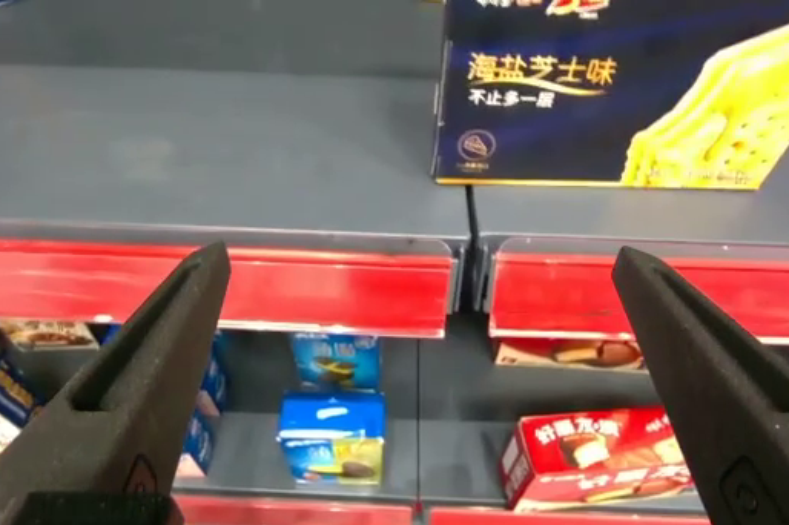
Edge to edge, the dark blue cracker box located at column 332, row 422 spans 9 cm.
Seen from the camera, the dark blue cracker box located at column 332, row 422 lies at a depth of 46 cm.
